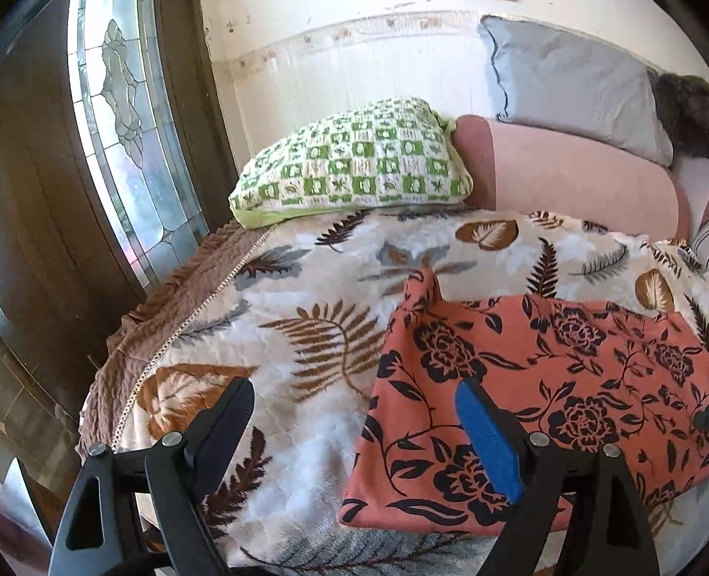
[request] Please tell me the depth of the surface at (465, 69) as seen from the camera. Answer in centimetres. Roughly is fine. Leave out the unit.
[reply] 66
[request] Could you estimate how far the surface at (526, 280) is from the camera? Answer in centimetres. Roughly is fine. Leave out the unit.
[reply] 37
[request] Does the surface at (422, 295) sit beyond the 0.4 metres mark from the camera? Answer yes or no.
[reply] no
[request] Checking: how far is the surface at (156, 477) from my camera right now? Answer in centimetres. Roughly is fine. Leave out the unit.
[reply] 5
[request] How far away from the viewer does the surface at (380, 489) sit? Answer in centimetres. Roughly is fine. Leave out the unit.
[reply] 15
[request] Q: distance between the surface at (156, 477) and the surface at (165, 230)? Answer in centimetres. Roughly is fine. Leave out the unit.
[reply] 99
